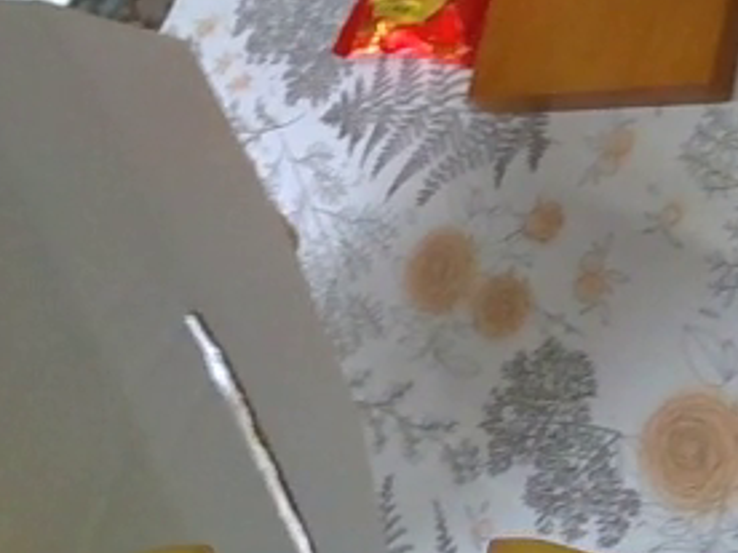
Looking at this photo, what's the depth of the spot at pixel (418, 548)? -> 43.4 centimetres
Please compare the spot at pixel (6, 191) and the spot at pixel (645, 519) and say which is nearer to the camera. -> the spot at pixel (6, 191)
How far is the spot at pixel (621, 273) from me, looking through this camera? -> 40.6 centimetres
